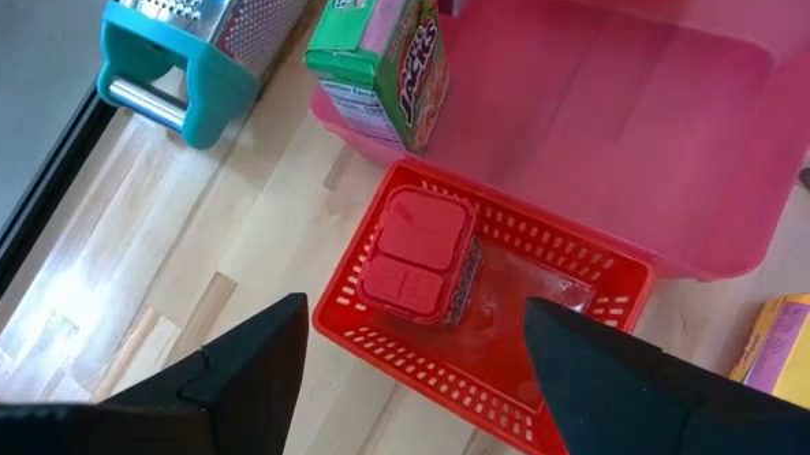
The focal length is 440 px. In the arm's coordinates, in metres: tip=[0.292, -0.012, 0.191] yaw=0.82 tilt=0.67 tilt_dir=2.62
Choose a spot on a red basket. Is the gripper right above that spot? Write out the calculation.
Red basket: pixel (462, 364)
Where the gripper would land: (447, 351)
Offset right in the picture ≈ 0.009 m
Offset up in the picture ≈ -0.008 m
Picture right, in the arm's axes = (cos(yaw), sin(yaw)) = (cos(0.82), sin(0.82)) = (0.682, 0.731)
Picture up, in the arm's axes = (-sin(yaw), cos(yaw)) = (-0.731, 0.682)
Move = offset right × picture right + offset up × picture up = 0.009 × (0.682, 0.731) + (-0.008) × (-0.731, 0.682) = (0.012, 0.001) m
Goal = tip + move = (0.292, -0.012) + (0.012, 0.001) = (0.304, -0.011) m
Length of the move = √(0.012² + 0.001²) = 0.012 m
Lined up (within 0.02 m)? 0.012 < 0.02, so yes
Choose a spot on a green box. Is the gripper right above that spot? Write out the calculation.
Green box: pixel (383, 77)
Where the gripper would land: (447, 351)
Offset right in the picture ≈ -0.022 m
Offset up in the picture ≈ 0.132 m
Picture right, in the arm's axes = (cos(yaw), sin(yaw)) = (cos(0.82), sin(0.82)) = (0.682, 0.731)
Picture up, in the arm's axes = (-sin(yaw), cos(yaw)) = (-0.731, 0.682)
Move = offset right × picture right + offset up × picture up = -0.022 × (0.682, 0.731) + 0.132 × (-0.731, 0.682) = (-0.111, 0.074) m
Goal = tip + move = (0.292, -0.012) + (-0.111, 0.074) = (0.181, 0.062) m
Length of the move = √((-0.111)² + 0.074²) = 0.133 m
Lined up (within 0.02 m)? 0.133 ≥ 0.02, so no
